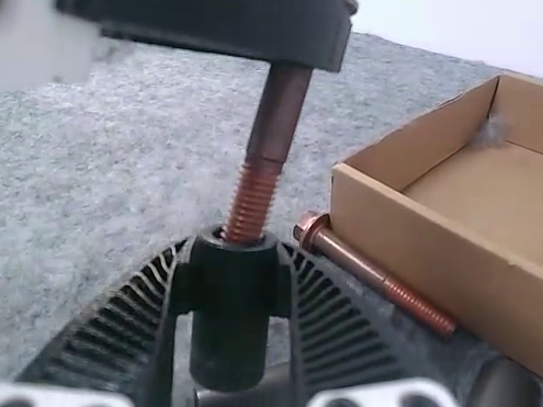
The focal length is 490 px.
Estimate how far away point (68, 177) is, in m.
0.268
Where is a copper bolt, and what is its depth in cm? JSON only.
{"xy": [313, 232], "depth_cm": 21.4}
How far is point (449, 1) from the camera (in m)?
0.447
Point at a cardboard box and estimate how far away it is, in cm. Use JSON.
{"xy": [463, 233], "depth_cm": 16.7}
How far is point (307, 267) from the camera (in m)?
0.113
